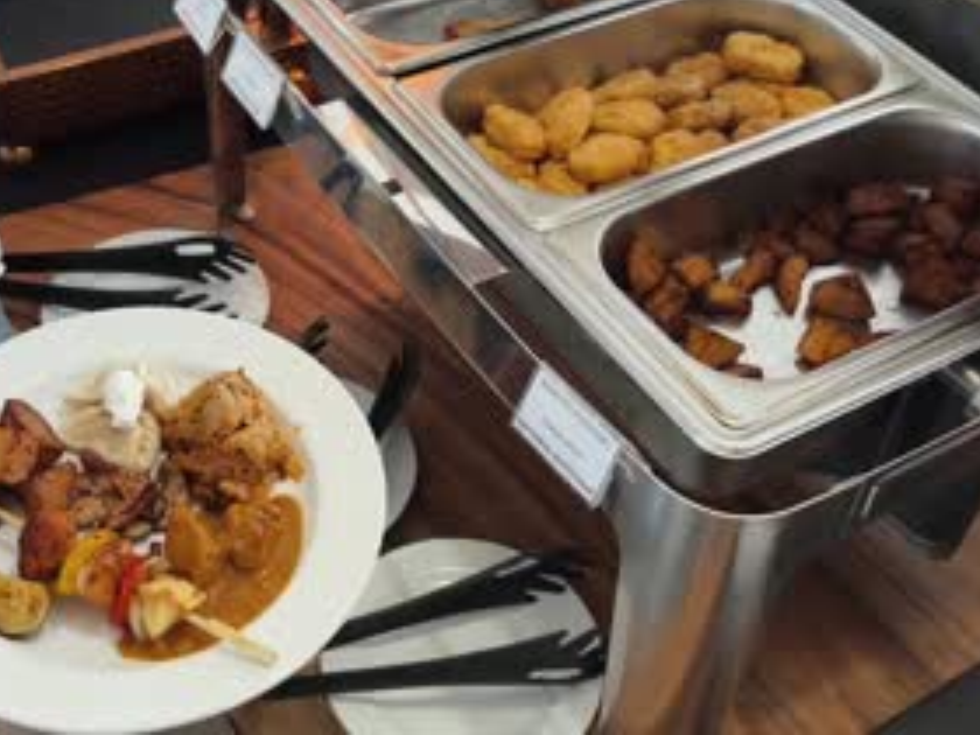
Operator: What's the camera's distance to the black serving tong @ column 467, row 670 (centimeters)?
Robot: It's 114.8 centimeters away.
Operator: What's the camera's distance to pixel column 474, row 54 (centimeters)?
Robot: It's 128.9 centimeters away.
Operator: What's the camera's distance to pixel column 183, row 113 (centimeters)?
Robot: It's 165.6 centimeters away.
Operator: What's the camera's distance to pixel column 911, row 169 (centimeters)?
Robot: It's 125.6 centimeters away.
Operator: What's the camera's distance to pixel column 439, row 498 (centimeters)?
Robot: It's 129.5 centimeters away.
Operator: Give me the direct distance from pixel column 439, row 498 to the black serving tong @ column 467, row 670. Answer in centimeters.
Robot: They're about 16.5 centimeters apart.
